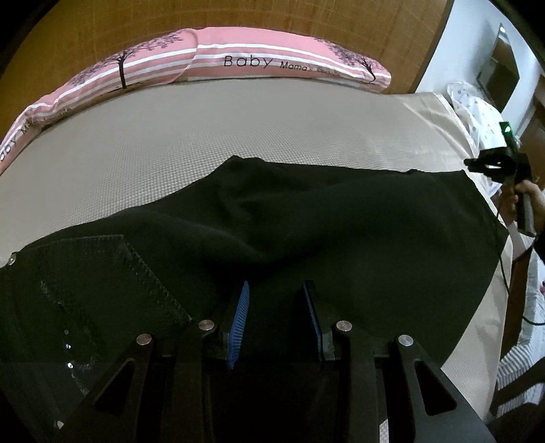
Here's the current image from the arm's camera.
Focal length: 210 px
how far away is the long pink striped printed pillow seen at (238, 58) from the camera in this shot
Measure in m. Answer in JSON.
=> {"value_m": 0.29}
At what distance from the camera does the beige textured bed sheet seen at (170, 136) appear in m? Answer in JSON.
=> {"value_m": 0.20}
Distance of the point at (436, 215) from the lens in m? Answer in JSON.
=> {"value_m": 0.17}
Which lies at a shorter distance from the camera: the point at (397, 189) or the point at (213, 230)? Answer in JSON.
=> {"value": "point at (213, 230)"}
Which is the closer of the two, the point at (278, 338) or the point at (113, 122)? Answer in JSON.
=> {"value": "point at (278, 338)"}
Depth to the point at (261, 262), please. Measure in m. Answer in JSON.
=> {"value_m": 0.12}
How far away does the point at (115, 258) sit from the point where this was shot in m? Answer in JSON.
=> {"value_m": 0.09}
